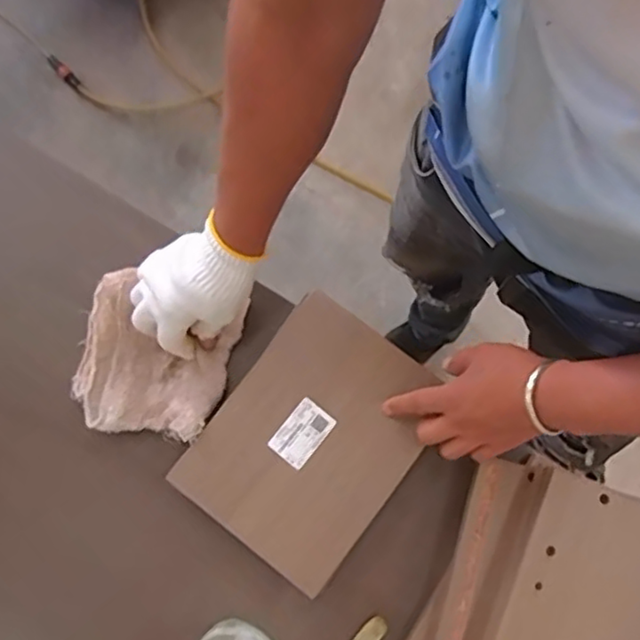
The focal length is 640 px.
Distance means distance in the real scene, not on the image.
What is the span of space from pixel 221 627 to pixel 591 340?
0.427 m

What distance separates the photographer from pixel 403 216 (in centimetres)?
71.4

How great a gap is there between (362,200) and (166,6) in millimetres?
584

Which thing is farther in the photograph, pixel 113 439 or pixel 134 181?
pixel 134 181

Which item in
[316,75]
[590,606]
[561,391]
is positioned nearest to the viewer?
[316,75]

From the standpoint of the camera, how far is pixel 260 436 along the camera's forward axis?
24.32 inches

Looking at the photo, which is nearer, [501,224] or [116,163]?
[501,224]

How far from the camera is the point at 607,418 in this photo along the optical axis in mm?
461

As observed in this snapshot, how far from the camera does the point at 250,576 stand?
0.636 m

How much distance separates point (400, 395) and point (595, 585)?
0.765 feet

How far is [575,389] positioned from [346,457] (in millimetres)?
228

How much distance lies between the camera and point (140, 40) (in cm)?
142.2

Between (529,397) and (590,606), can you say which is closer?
(529,397)

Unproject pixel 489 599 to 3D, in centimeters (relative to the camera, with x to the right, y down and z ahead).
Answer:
(15.3, 25.2, 57.6)

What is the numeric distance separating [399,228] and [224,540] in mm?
398

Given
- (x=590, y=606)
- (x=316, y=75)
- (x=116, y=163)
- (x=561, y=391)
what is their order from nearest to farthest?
1. (x=316, y=75)
2. (x=561, y=391)
3. (x=590, y=606)
4. (x=116, y=163)

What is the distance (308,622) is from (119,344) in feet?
1.086

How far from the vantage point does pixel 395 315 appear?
1.285 m

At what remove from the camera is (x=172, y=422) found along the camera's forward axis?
626mm

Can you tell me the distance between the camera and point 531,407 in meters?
0.501

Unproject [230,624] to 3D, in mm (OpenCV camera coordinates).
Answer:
(-83, 282, 591)

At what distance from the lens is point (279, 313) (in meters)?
0.675

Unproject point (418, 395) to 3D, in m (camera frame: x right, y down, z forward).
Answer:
(0.089, 0.068, 0.580)
